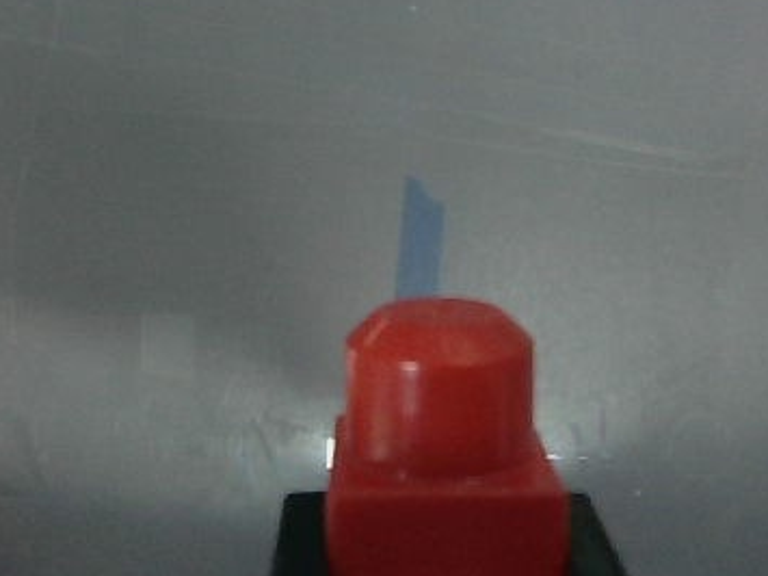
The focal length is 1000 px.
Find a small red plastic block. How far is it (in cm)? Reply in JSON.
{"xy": [446, 505], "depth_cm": 13.1}
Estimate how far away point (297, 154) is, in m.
0.231
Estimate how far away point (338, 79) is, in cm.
23.1
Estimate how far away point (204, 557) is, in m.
0.230
